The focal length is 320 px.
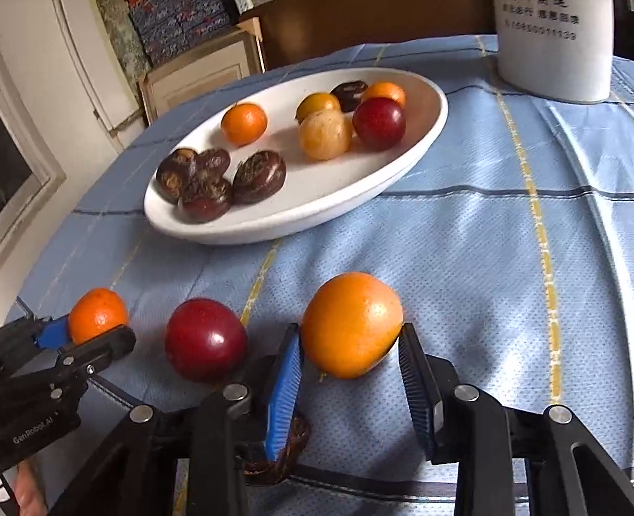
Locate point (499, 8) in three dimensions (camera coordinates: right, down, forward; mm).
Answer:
(178, -259, 214)

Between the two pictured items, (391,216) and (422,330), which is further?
(391,216)

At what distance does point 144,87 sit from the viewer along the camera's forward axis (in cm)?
116.1

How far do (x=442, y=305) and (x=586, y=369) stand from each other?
75 mm

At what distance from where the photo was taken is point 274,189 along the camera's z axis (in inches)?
8.57

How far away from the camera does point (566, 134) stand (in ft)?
0.610

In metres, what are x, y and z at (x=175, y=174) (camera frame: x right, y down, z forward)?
(-0.116, -0.067, 0.237)

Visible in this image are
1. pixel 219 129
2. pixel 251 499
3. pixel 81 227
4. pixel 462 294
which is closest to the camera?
pixel 251 499

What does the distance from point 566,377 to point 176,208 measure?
0.272m

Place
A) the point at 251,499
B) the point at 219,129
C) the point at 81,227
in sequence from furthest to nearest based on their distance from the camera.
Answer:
1. the point at 81,227
2. the point at 219,129
3. the point at 251,499

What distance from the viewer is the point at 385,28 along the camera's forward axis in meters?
0.842

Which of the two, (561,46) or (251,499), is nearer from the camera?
(251,499)

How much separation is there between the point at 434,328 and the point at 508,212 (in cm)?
8.6

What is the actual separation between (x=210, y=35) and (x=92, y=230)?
116.9 centimetres

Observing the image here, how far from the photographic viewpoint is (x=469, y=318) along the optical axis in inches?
5.10

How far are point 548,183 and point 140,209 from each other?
37.5cm

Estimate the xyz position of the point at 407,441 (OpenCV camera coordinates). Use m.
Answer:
(0.033, 0.071, 0.106)

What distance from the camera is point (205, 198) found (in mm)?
213

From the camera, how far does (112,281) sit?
0.804ft

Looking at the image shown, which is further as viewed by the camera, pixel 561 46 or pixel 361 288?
pixel 561 46

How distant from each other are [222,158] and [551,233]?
25.5 centimetres

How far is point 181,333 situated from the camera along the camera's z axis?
0.438 ft

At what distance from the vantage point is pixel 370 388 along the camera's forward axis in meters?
0.125
